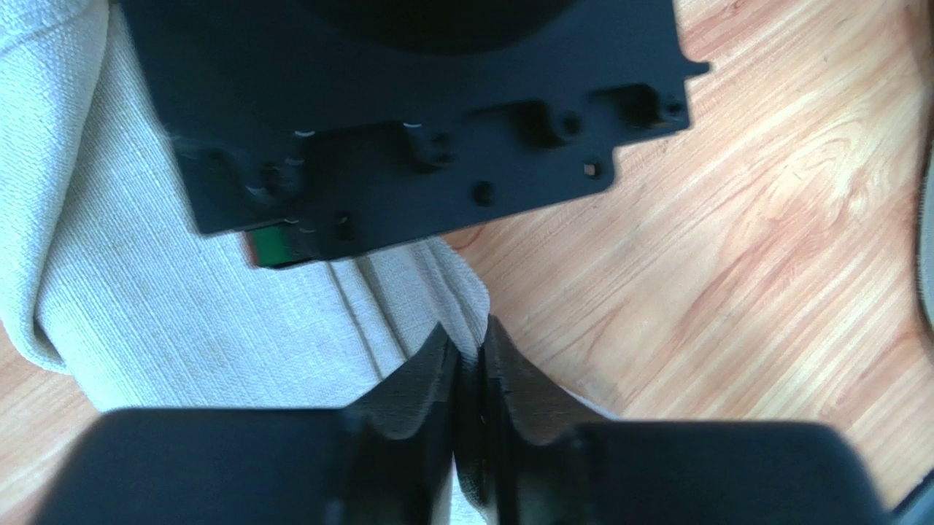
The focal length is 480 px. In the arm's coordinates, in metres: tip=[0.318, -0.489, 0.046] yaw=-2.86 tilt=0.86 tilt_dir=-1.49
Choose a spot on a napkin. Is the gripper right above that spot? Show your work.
Napkin: at (164, 284)
Going straight down, the gripper lands at: (457, 317)
Offset right in the image ≈ -0.093 m
Offset up in the image ≈ 0.013 m
Image right, in the arm's axes = (cos(yaw), sin(yaw)) = (cos(-2.86), sin(-2.86)) = (-0.961, -0.278)
Image up, in the arm's axes = (-sin(yaw), cos(yaw)) = (0.278, -0.961)
Move = offset right × image right + offset up × image up = -0.093 × (-0.961, -0.278) + 0.013 × (0.278, -0.961) = (0.093, 0.013) m
New position = tip + move = (0.318, -0.489) + (0.093, 0.013) = (0.411, -0.476) m
Distance to move = √(0.093² + 0.013²) = 0.094 m
Lined up (within 0.02 m)? 0.094 ≥ 0.02, so no
